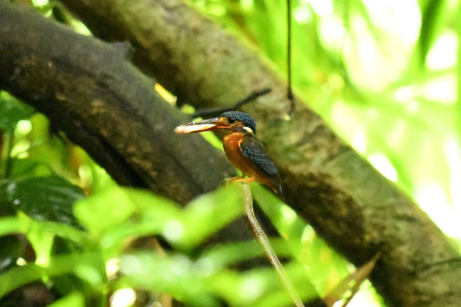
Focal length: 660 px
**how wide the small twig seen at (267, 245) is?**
0.3 inches

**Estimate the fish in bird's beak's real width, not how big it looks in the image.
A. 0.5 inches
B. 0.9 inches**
A

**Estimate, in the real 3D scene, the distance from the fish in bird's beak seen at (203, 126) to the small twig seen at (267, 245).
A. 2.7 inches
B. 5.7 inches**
B

